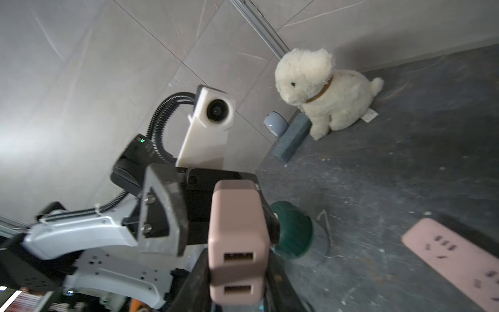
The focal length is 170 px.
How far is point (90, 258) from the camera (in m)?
0.35
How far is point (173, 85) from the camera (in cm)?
60.9
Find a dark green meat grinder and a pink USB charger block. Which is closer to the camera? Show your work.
Dark green meat grinder: pixel (293, 229), depth ~ 28.7 cm
Pink USB charger block: pixel (234, 216), depth ~ 7.6 cm
Comparison: 7.6 < 28.7
Closer to the camera: pink USB charger block
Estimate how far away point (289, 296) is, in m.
0.06
